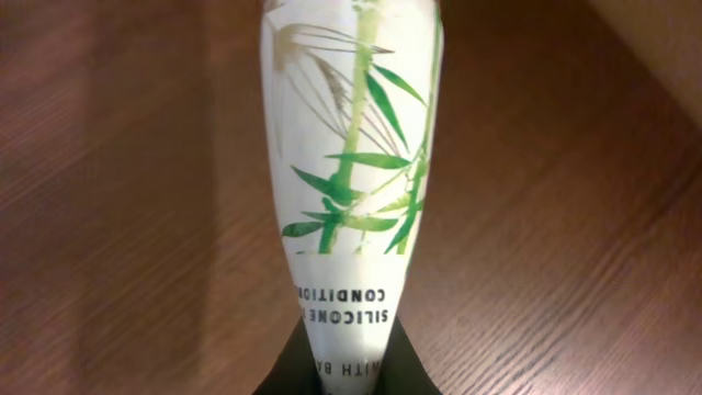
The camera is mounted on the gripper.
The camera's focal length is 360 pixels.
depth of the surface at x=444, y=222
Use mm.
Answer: Roughly 233 mm
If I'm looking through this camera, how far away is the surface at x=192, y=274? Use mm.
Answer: Roughly 202 mm
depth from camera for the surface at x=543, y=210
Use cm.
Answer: Roughly 24.7 cm
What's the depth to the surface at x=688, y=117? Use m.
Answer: Roughly 0.282 m
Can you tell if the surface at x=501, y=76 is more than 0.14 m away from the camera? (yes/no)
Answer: Yes
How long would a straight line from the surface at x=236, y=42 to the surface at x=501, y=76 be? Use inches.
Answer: Roughly 7.5 in
